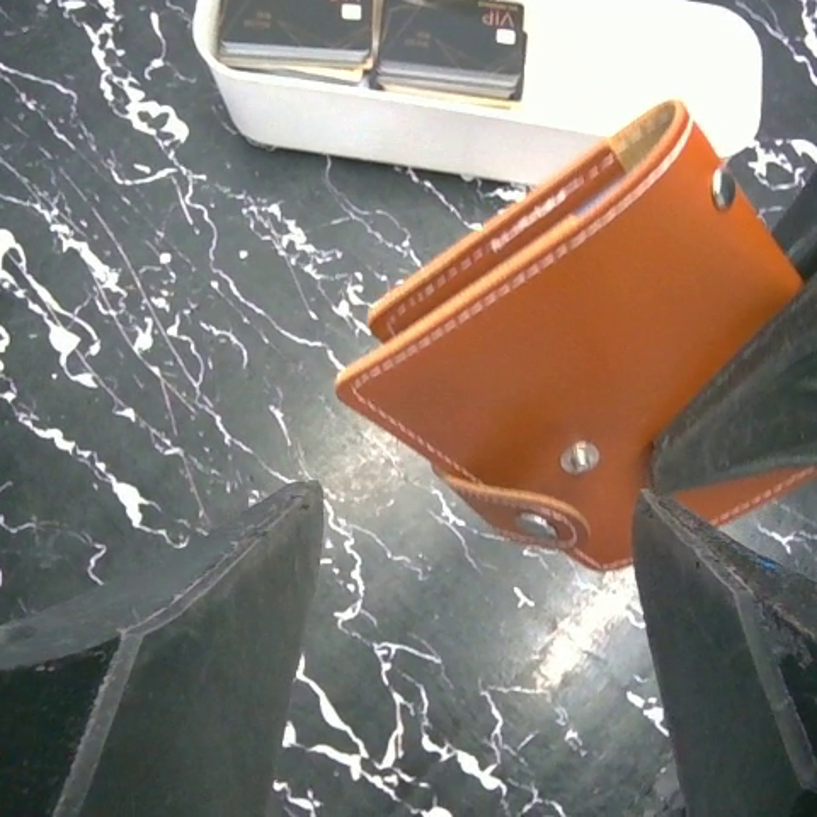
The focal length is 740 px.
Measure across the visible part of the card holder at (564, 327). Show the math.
Actual size ≈ 8.3 cm
Opposite edges: (455, 490), (719, 174)
Apparent size = √((719 − 455)² + (490 − 174)²) = 412 px
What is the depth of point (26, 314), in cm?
45.3
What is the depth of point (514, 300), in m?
0.128
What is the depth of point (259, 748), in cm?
10.9
